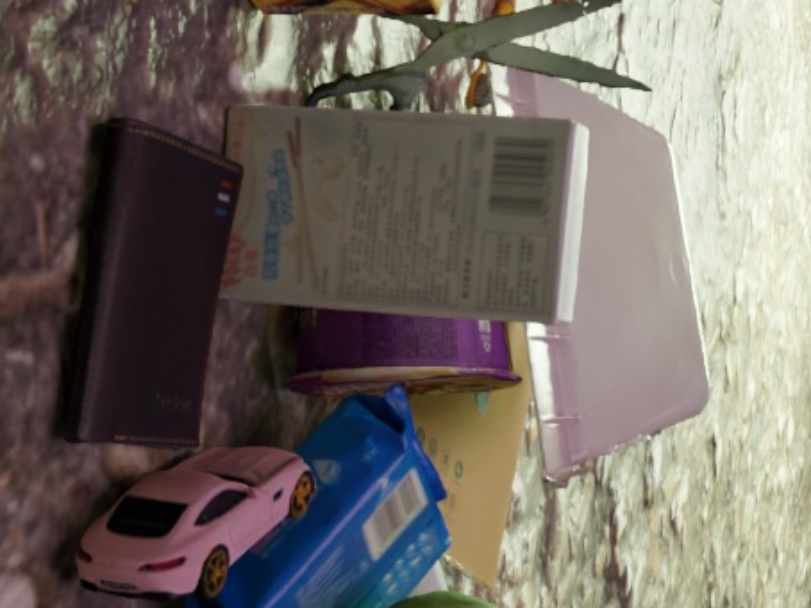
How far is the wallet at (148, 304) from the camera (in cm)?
64.4
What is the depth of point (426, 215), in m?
0.68
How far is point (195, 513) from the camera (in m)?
0.63
